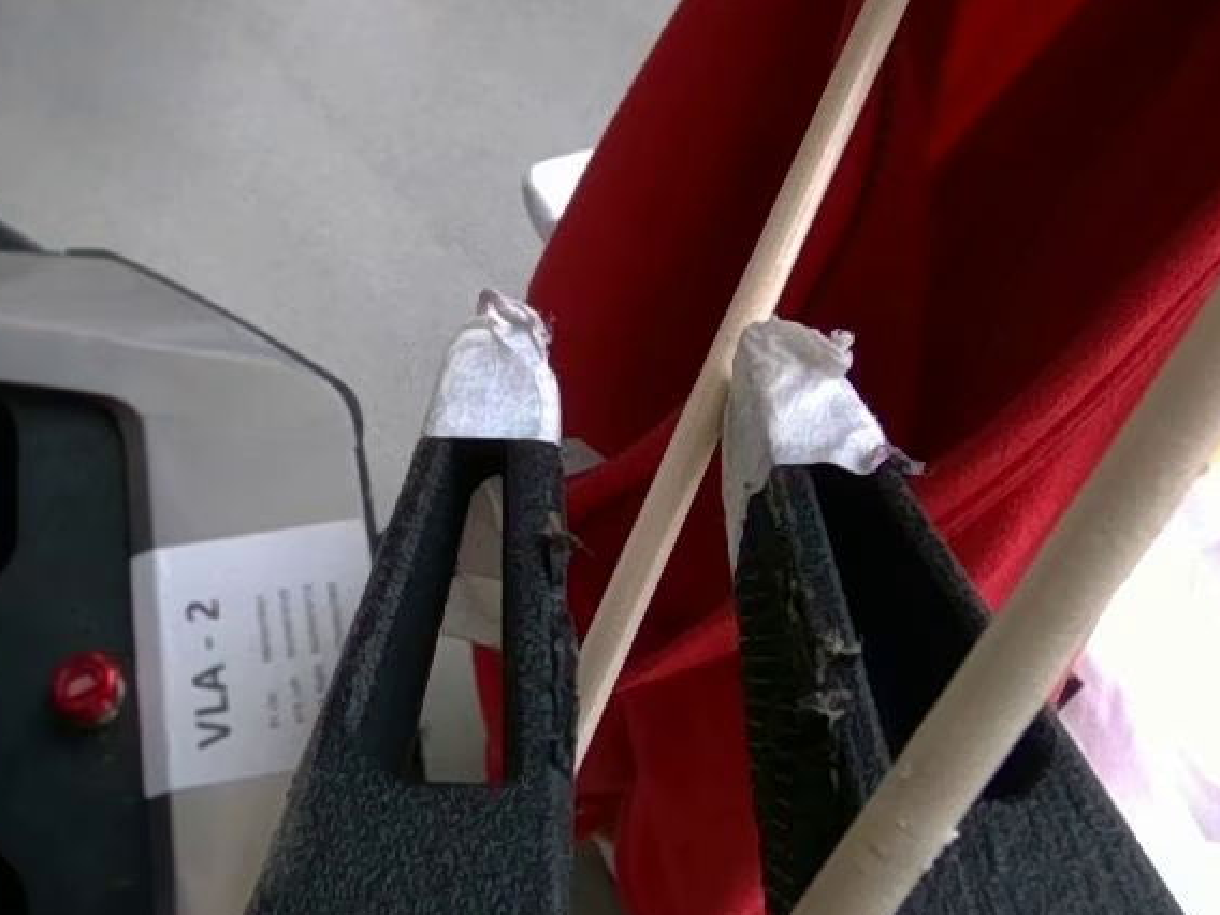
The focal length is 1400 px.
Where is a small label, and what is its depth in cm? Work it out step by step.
Position in the image: (245, 600)
Edges: (247, 534), (264, 774)
Size in the image = sqrt((264 - 247)^2 + (774 - 534)^2) = 241 px
True size: about 10.0 cm
Distance = focal length * true size / size in the image = 1400 * 10.0 / 241 = 58.1 cm
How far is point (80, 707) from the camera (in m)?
0.555
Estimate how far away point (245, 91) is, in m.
1.029
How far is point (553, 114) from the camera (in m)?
1.025
